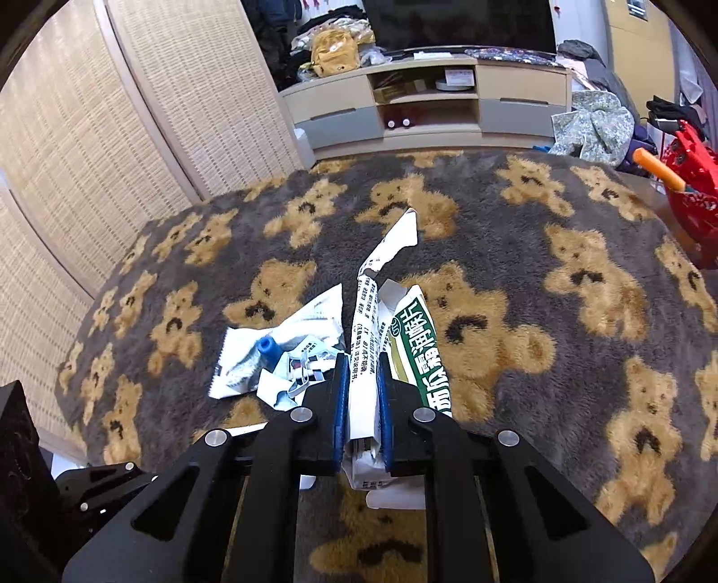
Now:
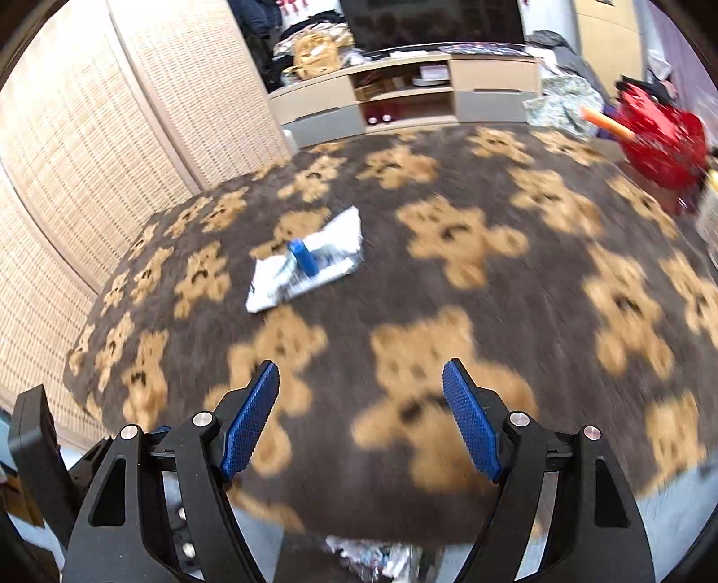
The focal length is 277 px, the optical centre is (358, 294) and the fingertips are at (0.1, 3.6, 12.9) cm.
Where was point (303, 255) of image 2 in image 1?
[270, 354]
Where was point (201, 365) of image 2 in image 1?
[170, 439]
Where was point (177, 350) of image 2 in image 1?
[148, 413]
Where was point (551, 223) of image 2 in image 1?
[588, 321]
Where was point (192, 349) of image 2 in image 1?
[162, 418]
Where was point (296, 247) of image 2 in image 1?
[262, 344]
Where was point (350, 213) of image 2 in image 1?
[332, 292]
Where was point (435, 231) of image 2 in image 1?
[440, 323]
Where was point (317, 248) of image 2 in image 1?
[288, 340]
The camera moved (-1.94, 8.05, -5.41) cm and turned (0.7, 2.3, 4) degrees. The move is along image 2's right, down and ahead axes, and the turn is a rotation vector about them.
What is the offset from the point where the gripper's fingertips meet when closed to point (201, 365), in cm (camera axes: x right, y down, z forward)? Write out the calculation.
Match in image 1: (170, 439)
Lens distortion: too large to triangulate
Estimated depth ≈ 23.0 cm
Right of the camera ≈ -15.2 cm
Down from the camera ≈ 6.9 cm
Offset = (right, down, depth) - fingertips = (-15.2, 6.9, 23.0) - (0.1, 3.6, 12.9) = (-15.3, 3.3, 10.1) cm
Would closing now pinch that exact spot? no
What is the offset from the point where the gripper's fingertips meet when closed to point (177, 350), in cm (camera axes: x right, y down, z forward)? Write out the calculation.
Match in image 1: (148, 413)
Lens distortion: too large to triangulate
Estimated depth ≈ 25.2 cm
Right of the camera ≈ -20.0 cm
Down from the camera ≈ 6.2 cm
Offset = (right, down, depth) - fingertips = (-20.0, 6.2, 25.2) - (0.1, 3.6, 12.9) = (-20.1, 2.6, 12.3) cm
Would closing now pinch that exact spot? no
